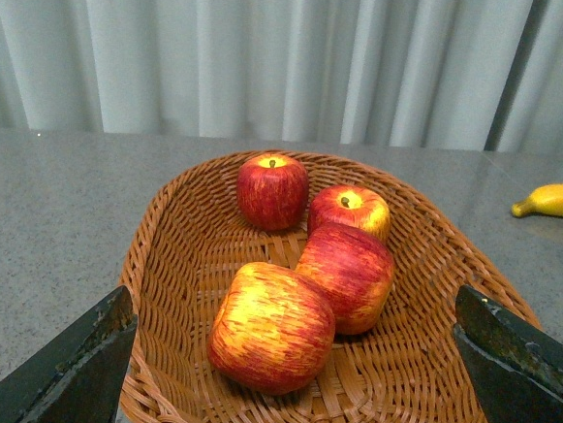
For alignment with the wicker basket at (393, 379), what lateral step should the arm take, in millimetres? Leave out the unit. Count right as positive.
79

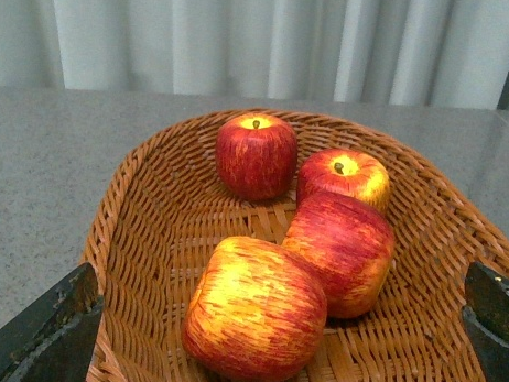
For alignment with the wicker basket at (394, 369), what lateral step should the arm take, in millimetres? Leave out the unit. Use signs: + is right.
79

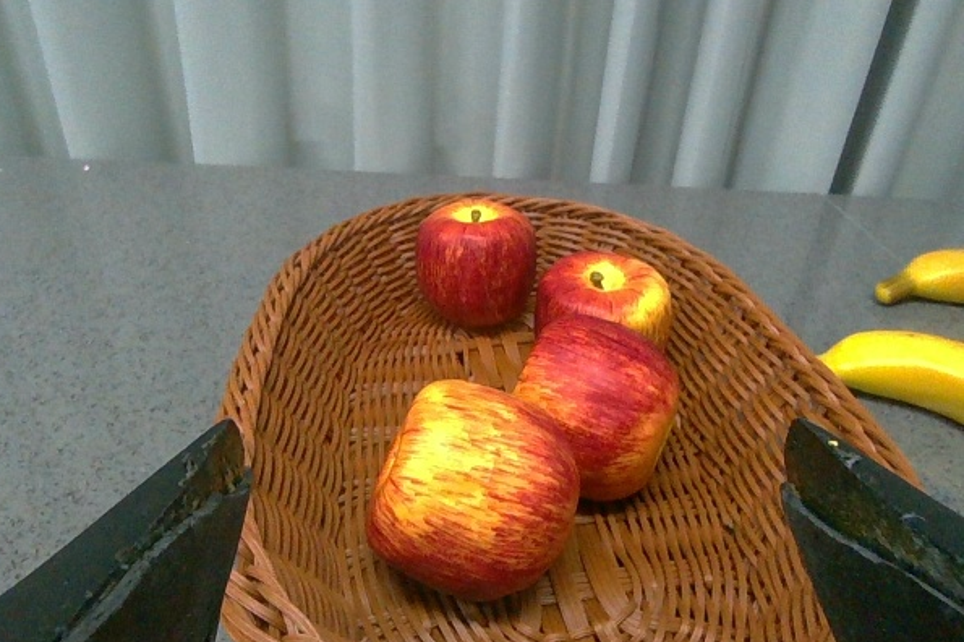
For alignment with the wicker basket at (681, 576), what lateral step should the arm take, in millimetres? Leave out the unit. Count right as positive.
79

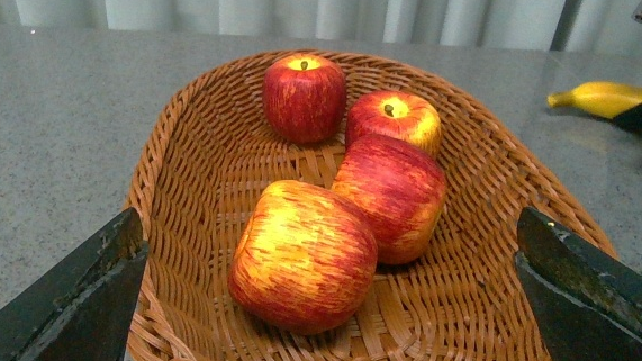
For alignment with the wicker basket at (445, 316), what lateral step should the arm take, in millimetres? Leave out the unit. Use signs: + is right.
78

